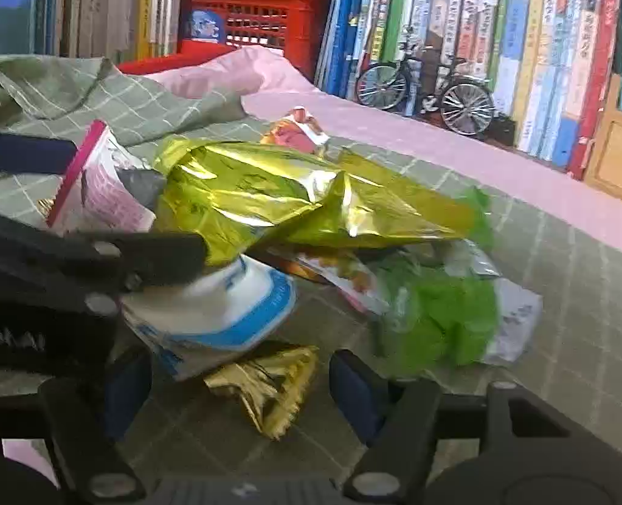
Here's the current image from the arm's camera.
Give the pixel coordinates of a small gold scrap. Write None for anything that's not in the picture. (269, 388)
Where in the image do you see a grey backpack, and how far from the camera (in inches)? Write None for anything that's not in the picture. None
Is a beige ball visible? no
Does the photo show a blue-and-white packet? yes
